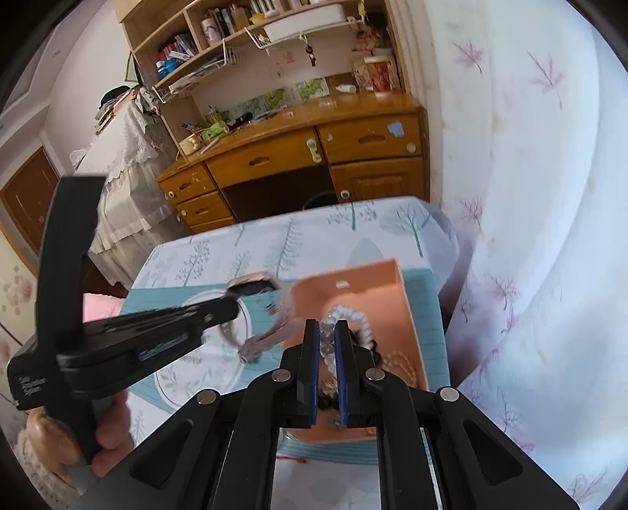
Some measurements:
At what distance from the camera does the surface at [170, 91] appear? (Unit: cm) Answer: 72.6 cm
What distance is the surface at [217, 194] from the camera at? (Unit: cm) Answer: 98.1 cm
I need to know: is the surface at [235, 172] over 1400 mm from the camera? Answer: Nope
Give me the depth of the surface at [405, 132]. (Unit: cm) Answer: 66.4 cm
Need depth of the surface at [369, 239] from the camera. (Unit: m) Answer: 0.365 m
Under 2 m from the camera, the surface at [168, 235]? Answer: Yep
